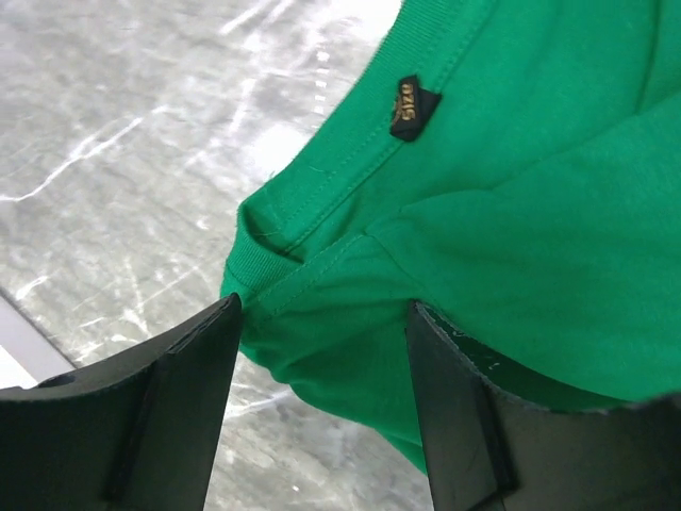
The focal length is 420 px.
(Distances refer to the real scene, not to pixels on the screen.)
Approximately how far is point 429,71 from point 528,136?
0.038 metres

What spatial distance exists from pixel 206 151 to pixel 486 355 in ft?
0.414

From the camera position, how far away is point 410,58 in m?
0.134

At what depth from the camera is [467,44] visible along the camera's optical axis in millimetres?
129

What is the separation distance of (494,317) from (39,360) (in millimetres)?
213

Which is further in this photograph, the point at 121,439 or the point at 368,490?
the point at 368,490

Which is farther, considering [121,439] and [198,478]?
[198,478]

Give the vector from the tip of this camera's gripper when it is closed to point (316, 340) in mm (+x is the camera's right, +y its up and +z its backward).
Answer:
(-3, -15, -17)

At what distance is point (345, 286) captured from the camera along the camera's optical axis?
0.158 meters

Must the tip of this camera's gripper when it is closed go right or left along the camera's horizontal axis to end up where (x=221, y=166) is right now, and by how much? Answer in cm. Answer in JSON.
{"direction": "left", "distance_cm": 4.0}

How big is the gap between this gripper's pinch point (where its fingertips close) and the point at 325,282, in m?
0.013

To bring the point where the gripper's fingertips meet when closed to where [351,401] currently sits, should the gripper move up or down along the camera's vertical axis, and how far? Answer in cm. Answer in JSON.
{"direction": "down", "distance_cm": 4.0}

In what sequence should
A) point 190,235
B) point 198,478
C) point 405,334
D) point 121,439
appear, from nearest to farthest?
point 121,439 → point 198,478 → point 405,334 → point 190,235

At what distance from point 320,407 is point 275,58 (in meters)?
0.136

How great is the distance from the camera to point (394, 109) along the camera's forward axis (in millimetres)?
140

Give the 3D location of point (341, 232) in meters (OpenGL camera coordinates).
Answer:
(0.001, 0.010, -0.157)

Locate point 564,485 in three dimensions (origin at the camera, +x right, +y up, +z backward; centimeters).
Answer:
(2.8, -2.9, -5.2)

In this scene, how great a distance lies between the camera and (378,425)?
0.163 m

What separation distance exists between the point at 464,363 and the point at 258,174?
106mm

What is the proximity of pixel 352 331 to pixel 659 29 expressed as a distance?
0.133 metres

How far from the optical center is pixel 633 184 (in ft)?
0.400

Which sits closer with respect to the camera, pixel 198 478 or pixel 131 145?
pixel 198 478

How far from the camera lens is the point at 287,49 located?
14.4cm

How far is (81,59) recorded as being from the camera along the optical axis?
16.8cm

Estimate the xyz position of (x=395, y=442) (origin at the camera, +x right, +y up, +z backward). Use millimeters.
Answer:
(22, -73, -164)

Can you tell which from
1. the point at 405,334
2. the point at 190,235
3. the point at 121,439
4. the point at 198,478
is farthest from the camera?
the point at 190,235

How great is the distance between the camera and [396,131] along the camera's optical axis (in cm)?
14.0
